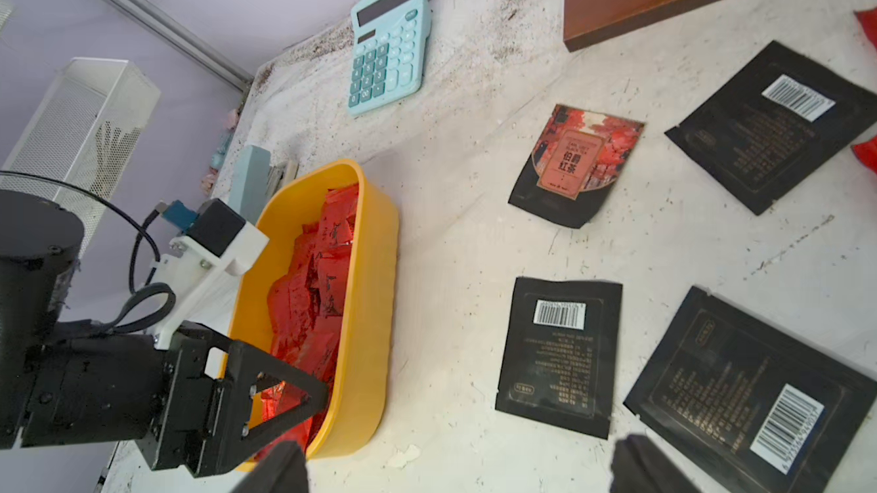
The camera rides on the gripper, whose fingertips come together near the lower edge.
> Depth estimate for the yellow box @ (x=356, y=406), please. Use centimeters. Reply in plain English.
From the lens, the yellow box @ (x=356, y=406) is about 31.7 cm away.
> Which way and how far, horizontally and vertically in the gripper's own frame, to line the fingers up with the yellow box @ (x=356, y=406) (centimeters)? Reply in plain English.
To line the gripper up with the yellow box @ (x=356, y=406) in its own frame, it should move 7.3 cm to the left and 17.1 cm down.
